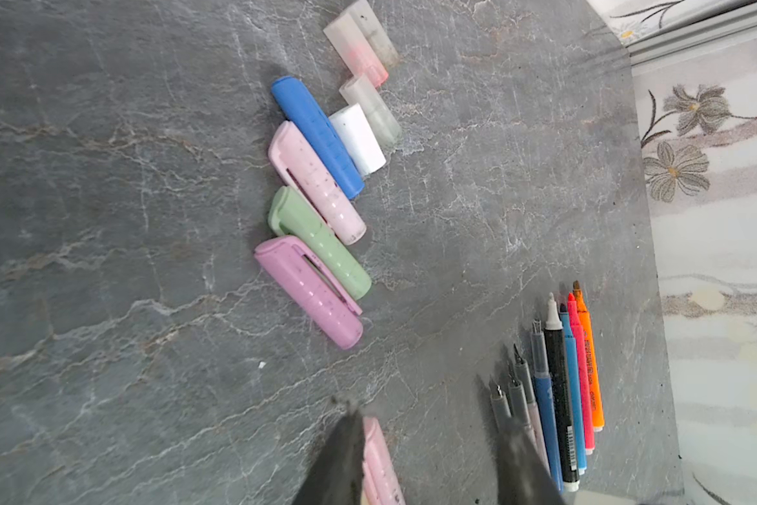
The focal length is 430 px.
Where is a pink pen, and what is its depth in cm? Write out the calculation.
Location: (291, 153)
Edge pixels: (275, 132), (353, 242)
Size in pixels = √((353 - 275)² + (242 - 132)²) = 135 px
Physical size ≈ 5.6 cm
Distance from the camera = focal length · physical size / size in pixels = 430 · 5.6 / 135 = 17.8 cm
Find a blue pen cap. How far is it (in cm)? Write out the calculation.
Location: (291, 93)
Edge pixels: (280, 78), (360, 191)
Size in pixels = √((360 - 280)² + (191 - 78)²) = 138 px
Physical size ≈ 5.7 cm
Distance from the camera = focal length · physical size / size in pixels = 430 · 5.7 / 138 = 17.8 cm
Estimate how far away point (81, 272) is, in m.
0.126
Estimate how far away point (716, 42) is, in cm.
72.2
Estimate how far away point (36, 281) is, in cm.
11.8
